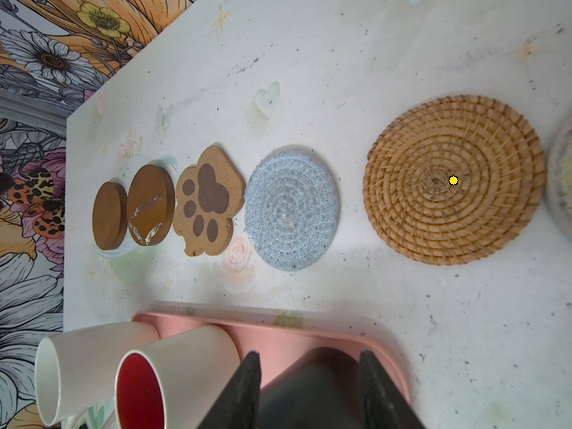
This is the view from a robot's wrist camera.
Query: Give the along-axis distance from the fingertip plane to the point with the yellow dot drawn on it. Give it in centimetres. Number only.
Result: 9.5
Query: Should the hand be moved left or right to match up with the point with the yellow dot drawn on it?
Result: right
